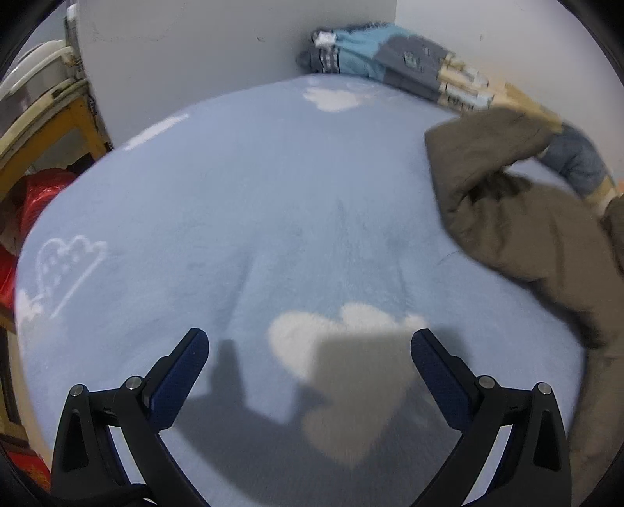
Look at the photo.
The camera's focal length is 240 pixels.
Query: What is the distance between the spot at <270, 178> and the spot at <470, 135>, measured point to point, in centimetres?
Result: 19.8 cm
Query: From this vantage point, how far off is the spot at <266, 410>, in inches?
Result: 4.6 in
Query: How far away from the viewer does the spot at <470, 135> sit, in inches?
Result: 6.3 in
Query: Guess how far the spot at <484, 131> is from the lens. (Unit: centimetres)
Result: 14.9 cm
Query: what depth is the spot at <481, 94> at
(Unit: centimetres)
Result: 30.6 cm
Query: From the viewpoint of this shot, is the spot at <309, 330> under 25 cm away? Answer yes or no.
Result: yes
